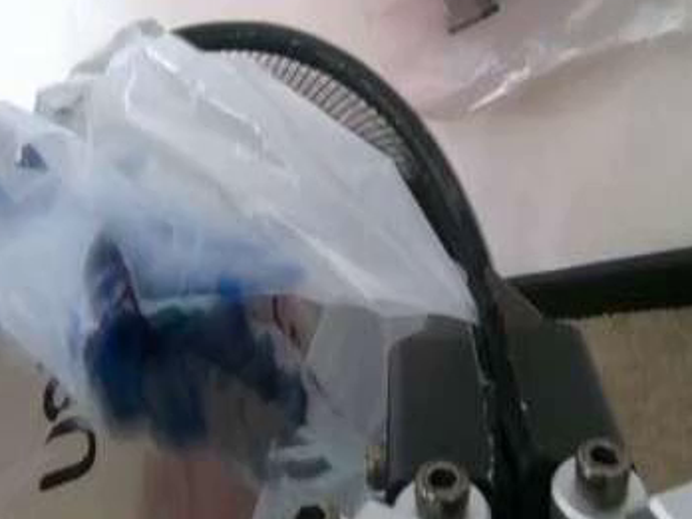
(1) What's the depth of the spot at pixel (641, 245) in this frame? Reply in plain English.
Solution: The range from the camera to the spot at pixel (641, 245) is 53.7 cm.
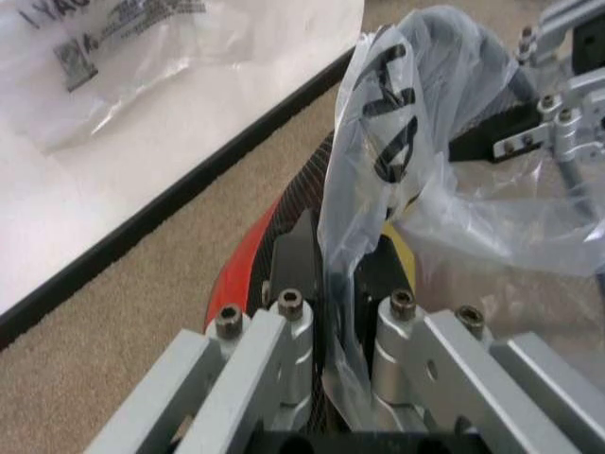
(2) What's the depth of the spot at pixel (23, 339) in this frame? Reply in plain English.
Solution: The range from the camera to the spot at pixel (23, 339) is 50.6 cm.
